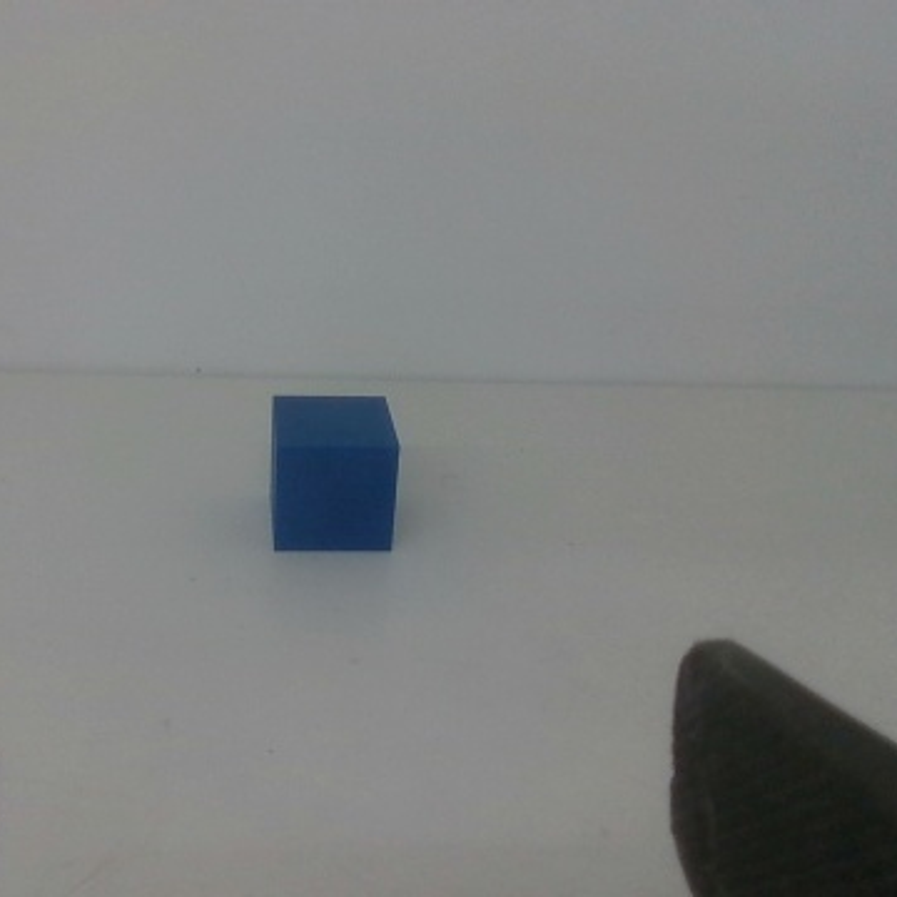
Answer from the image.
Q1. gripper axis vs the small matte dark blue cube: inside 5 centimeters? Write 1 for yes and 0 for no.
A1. 0

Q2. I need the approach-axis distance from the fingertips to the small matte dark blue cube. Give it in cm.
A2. about 34.1 centimeters

